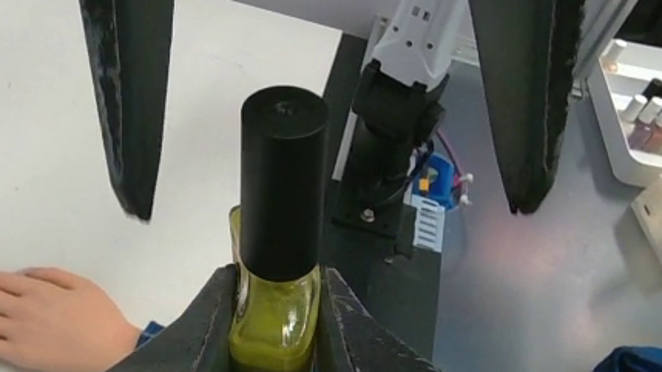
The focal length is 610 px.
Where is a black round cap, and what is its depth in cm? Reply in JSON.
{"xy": [283, 153], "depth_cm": 9.7}
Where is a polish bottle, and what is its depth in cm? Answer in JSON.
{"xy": [275, 224], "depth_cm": 10.8}
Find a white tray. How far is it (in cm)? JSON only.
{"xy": [642, 62], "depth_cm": 83.8}
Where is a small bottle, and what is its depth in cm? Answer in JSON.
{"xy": [645, 119], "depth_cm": 74.2}
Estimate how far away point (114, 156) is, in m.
0.111
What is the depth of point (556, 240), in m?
0.659
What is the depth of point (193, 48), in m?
0.777
